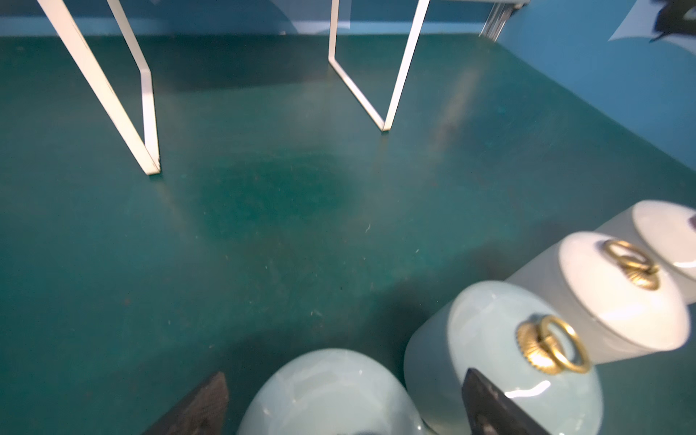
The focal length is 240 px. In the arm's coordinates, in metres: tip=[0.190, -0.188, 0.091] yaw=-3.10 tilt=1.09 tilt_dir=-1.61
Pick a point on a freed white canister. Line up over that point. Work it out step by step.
Freed white canister: at (603, 283)
Going straight down, the gripper lands at: (343, 375)
Gap right in the image: about 0.148 m
Gap up in the image: about 0.045 m
Image right, in the arm's axes = (cos(yaw), sin(yaw)) = (cos(-3.10), sin(-3.10)) = (-0.999, -0.042)
Image up, in the arm's axes = (-sin(yaw), cos(yaw)) = (0.042, -0.999)
Move = gap right * image right + gap up * image up = 0.148 * (-0.999, -0.042) + 0.045 * (0.042, -0.999) = (-0.146, -0.051) m
Goal = tip + move = (0.190, -0.188) + (-0.146, -0.051) = (0.044, -0.239) m
Distance to move = sqrt((-0.146)^2 + (-0.051)^2) = 0.155 m
Already lined up (within 0.02 m)? 0.155 >= 0.02, so no
